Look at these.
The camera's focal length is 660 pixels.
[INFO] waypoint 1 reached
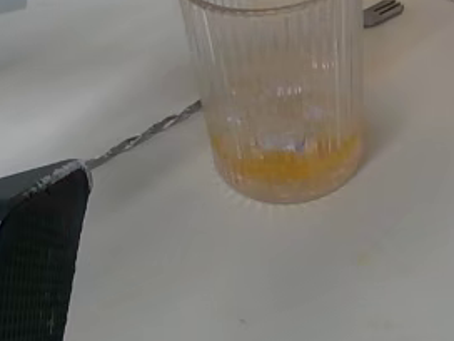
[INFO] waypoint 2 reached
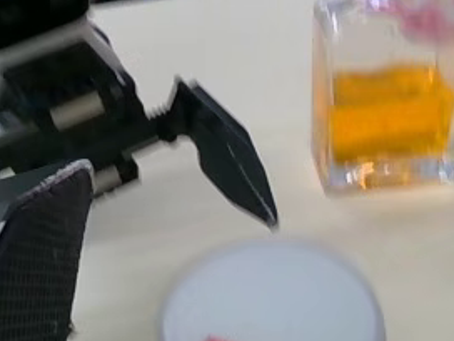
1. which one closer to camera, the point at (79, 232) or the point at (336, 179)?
The point at (79, 232), I think.
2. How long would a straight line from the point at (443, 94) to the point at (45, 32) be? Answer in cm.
My estimate is 25.7 centimeters.
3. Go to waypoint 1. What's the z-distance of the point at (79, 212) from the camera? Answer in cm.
It's roughly 9.8 centimeters from the lens.
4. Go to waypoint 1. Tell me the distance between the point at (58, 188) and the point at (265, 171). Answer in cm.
About 18.2 centimeters.
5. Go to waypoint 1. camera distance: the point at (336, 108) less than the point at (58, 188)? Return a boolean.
False
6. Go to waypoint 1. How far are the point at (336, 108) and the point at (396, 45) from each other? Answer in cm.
I get 11.5 centimeters.
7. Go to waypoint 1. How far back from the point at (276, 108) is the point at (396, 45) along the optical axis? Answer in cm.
That's about 10.1 centimeters.
